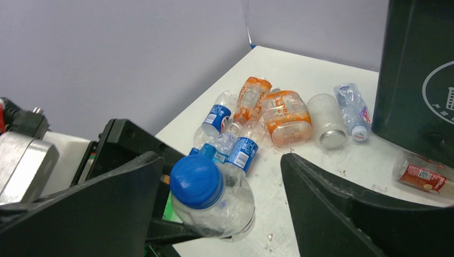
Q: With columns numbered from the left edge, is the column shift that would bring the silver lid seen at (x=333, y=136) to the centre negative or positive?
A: negative
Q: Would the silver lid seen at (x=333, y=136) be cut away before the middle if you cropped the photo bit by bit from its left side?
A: no
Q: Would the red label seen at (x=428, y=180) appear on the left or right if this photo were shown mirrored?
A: left
